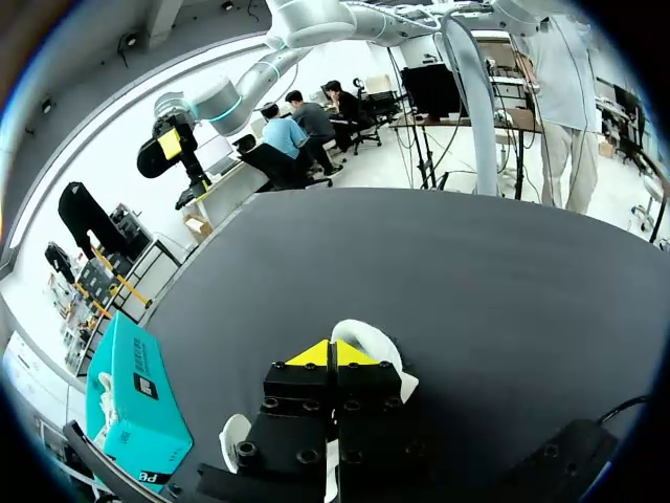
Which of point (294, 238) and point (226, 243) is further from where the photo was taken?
point (226, 243)

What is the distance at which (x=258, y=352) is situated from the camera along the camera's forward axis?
32.6cm

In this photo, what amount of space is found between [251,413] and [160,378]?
0.281 m

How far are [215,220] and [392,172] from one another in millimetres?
2448

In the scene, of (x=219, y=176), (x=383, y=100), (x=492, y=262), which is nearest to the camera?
(x=492, y=262)

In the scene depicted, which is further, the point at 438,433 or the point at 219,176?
the point at 219,176

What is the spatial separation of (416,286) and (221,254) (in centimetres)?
59.2

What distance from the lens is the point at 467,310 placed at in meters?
0.240

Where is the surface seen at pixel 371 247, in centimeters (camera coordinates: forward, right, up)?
(39.3, 6.8, 1.6)

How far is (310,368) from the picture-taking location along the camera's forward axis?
83mm

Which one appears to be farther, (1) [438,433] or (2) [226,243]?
(2) [226,243]

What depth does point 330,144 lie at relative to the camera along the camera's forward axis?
2.741 metres

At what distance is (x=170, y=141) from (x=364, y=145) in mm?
3516

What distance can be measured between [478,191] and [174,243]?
3.156 m

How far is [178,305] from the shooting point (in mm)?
550

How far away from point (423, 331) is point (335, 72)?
5009mm

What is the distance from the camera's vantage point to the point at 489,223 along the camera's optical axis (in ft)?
1.025

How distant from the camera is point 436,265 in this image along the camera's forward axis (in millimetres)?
309

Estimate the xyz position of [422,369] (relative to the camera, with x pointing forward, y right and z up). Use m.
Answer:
(0.217, 0.103, -0.129)

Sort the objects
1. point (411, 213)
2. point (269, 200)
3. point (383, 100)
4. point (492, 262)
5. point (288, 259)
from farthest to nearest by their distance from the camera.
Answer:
point (383, 100) > point (269, 200) > point (288, 259) > point (411, 213) > point (492, 262)

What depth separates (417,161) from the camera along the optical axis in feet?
7.035

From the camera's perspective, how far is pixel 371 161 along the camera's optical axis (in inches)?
102.56

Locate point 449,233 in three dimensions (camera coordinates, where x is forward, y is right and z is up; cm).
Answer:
(33.9, 19.8, 4.0)
